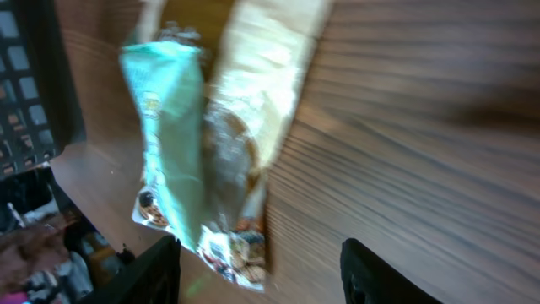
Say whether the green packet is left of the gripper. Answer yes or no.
Yes

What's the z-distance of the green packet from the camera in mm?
Approx. 133 millimetres

